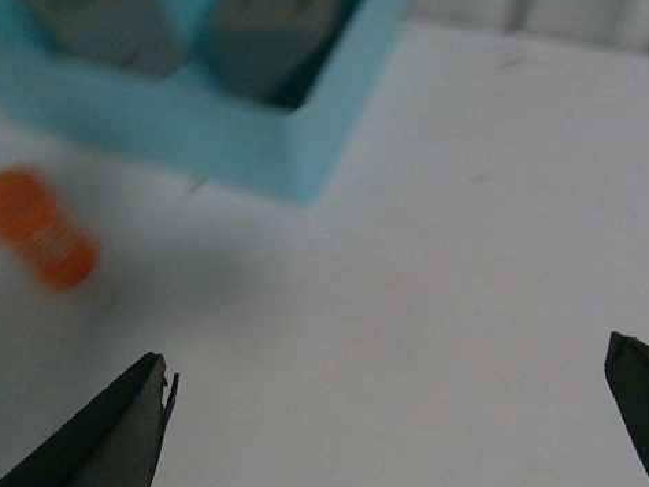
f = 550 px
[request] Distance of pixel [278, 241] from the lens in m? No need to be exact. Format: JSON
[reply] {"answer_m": 0.41}
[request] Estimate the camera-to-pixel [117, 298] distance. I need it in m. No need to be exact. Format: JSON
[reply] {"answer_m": 0.39}
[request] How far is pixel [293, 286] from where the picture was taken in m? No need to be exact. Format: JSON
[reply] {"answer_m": 0.39}
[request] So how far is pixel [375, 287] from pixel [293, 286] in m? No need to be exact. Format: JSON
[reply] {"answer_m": 0.06}
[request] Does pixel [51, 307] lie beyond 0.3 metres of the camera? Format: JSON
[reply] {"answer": true}
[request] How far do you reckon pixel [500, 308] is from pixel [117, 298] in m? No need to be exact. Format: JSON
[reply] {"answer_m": 0.27}
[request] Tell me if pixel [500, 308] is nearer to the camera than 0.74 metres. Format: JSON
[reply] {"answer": true}
